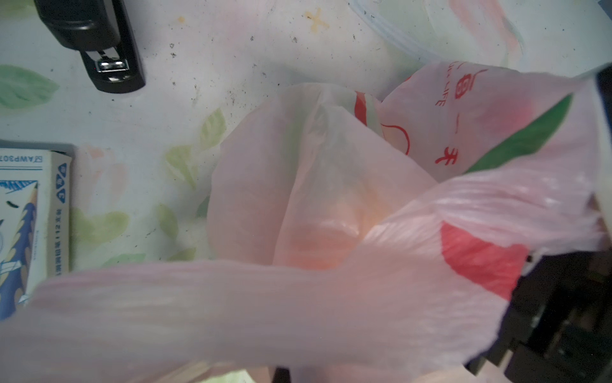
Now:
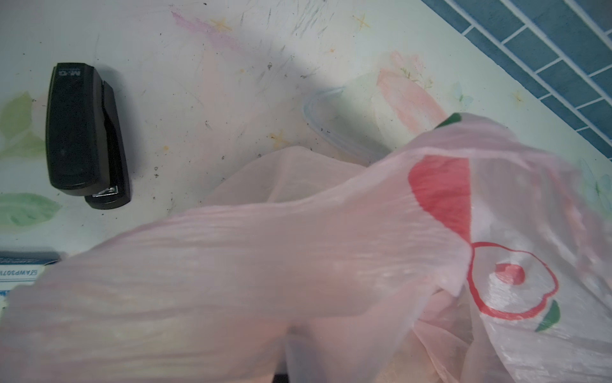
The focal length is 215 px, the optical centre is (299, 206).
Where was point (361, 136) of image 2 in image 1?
[410, 25]
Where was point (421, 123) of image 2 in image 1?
[474, 15]
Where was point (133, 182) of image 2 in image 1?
[146, 61]
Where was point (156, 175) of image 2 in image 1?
[173, 55]
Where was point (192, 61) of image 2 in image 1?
out of view
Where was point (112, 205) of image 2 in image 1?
[124, 87]
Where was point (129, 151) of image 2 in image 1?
[134, 20]
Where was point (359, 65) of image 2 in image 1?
out of view
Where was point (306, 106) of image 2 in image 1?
out of view
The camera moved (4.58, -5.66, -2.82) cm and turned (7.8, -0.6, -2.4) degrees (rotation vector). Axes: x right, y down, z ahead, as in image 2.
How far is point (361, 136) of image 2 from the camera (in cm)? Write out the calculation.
In image 1: (410, 25)
Lens distortion: small, but non-square pixels can throw off triangulation
Estimated depth ≈ 27.4 cm
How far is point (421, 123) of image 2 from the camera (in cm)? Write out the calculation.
In image 1: (474, 15)
Lens distortion: small, but non-square pixels can throw off triangulation
Estimated depth ≈ 31.1 cm
